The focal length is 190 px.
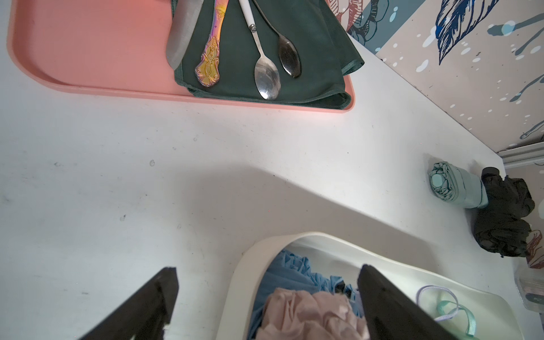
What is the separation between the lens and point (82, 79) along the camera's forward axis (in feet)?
0.543

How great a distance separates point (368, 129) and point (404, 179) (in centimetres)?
10.6

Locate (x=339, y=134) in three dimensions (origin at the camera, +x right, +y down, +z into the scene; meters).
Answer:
(0.107, -0.045, 0.289)

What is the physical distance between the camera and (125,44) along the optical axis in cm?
18.7

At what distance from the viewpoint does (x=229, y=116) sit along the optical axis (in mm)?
219

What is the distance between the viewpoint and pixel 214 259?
0.579ft

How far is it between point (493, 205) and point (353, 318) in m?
0.485

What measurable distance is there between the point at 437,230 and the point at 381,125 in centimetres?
20.1

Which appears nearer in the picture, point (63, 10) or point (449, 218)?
point (63, 10)

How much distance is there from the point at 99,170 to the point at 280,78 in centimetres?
21.8

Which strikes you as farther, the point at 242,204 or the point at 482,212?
the point at 482,212

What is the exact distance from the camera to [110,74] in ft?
0.576

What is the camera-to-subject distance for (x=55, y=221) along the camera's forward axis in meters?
0.139

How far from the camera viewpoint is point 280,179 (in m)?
0.227

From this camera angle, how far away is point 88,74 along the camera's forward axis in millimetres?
168

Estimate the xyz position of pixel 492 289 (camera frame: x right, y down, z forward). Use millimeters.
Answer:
(435, 224, 369)

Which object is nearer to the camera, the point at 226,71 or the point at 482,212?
the point at 226,71
